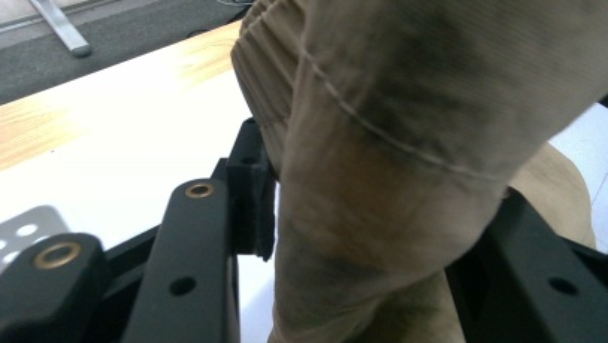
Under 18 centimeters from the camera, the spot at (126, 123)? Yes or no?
No.
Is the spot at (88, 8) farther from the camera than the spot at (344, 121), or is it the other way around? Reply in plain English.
That's the spot at (88, 8).
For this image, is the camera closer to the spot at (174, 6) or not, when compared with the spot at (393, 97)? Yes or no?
No.
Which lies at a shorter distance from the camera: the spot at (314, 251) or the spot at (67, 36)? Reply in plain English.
The spot at (314, 251) is in front.
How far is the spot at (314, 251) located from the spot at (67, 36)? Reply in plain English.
Close to 160.7 centimeters.
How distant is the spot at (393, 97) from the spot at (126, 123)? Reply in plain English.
They're about 32.5 centimeters apart.
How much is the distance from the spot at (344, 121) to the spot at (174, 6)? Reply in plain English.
I'd say 181.7 centimeters.
